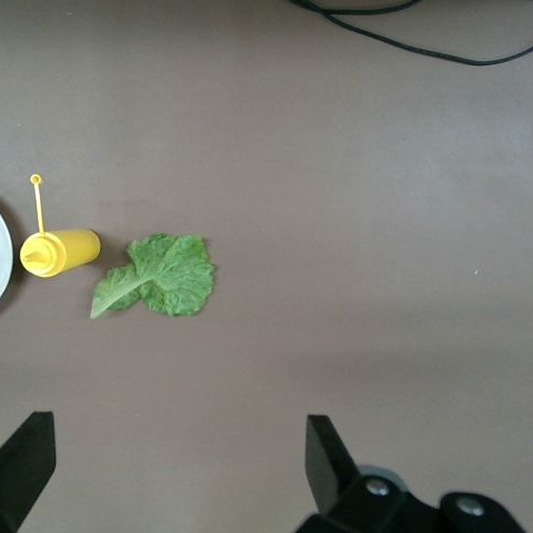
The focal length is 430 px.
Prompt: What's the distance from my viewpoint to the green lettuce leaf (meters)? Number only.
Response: 0.569

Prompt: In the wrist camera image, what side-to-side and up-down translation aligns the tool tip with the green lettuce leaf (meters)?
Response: 0.042 left / 0.004 up

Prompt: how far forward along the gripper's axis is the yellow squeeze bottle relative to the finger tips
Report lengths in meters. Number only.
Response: 0.279

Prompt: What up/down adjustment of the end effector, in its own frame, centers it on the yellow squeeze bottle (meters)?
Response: 0.044 up

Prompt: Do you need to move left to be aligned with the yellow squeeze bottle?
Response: yes

